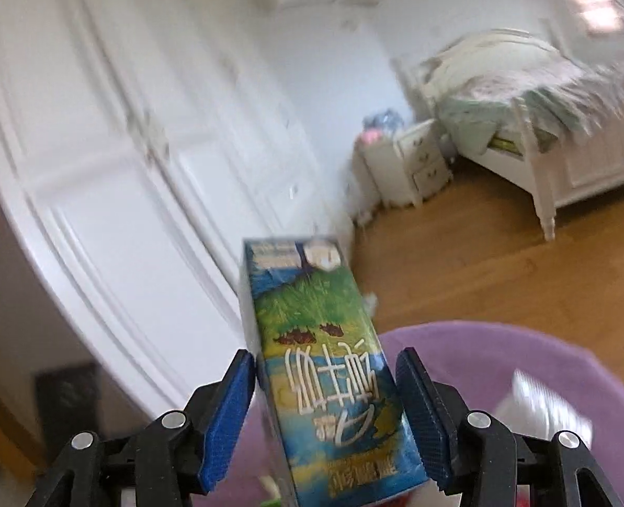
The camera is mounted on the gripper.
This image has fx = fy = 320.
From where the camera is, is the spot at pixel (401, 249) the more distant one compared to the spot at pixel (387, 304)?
yes

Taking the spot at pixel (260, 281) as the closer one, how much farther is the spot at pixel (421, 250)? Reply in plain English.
Roughly 1.77 metres.

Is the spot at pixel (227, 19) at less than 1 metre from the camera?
no

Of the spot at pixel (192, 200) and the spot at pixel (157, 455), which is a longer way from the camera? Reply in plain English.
My answer is the spot at pixel (192, 200).

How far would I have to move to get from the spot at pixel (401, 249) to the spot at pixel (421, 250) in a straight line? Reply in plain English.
Around 0.16 metres, point to point.

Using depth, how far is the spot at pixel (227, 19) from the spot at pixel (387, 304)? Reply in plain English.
That's roughly 2.07 metres.

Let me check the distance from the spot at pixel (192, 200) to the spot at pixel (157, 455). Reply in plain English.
Approximately 0.84 metres.

